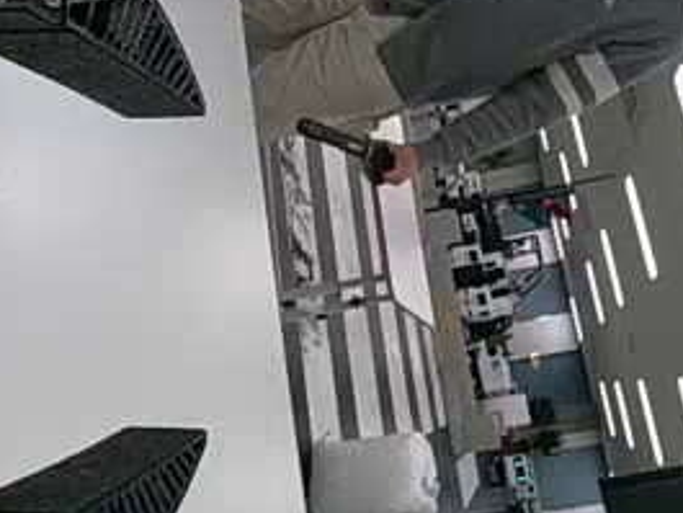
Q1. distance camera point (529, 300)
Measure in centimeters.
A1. Close to 760.9 cm.

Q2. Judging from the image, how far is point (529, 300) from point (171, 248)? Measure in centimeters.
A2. Approximately 765.8 cm.

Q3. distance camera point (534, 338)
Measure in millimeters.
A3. 7615 mm, roughly.

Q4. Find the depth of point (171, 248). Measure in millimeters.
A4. The camera is 509 mm from point (171, 248).

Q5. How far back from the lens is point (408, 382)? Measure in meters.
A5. It's 4.820 m away.

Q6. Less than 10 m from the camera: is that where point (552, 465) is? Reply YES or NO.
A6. YES.

